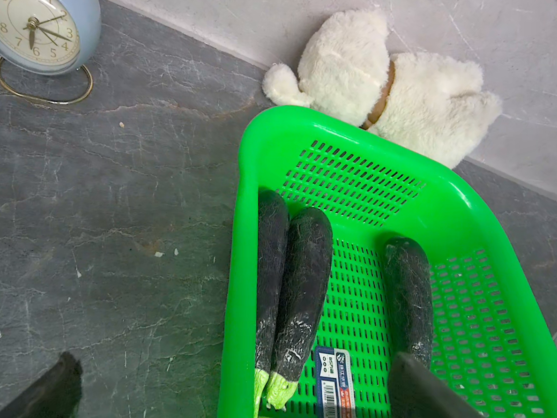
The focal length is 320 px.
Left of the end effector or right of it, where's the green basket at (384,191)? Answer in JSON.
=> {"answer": "right"}
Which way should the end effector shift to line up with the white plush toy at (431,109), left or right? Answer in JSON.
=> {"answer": "right"}
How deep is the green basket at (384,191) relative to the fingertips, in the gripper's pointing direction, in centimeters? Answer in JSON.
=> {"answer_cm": 21.7}
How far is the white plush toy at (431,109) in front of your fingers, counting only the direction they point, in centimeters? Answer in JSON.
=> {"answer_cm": 30.9}
